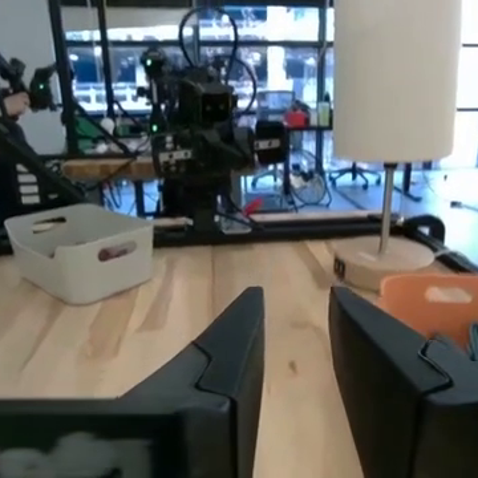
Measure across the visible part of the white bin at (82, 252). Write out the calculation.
Actual size ≈ 19.6 cm
Opposite edges: (17, 267), (152, 240)
Size in the image = √((152 - 17)² + (267 - 240)²) = 138 px
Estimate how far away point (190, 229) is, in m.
0.763
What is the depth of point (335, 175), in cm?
489.3
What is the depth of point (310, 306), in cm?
53.5
